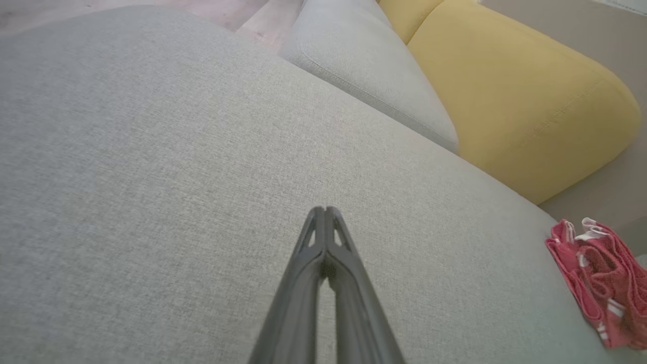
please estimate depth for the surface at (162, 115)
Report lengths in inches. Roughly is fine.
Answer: 8 in
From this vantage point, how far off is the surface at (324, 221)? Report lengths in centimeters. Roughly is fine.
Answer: 9 cm
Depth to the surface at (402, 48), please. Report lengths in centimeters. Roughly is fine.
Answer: 107 cm
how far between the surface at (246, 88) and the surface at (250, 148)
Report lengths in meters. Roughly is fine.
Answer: 0.10 m
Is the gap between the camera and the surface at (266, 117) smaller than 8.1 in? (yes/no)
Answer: no
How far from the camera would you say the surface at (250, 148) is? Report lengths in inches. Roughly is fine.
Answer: 9 in
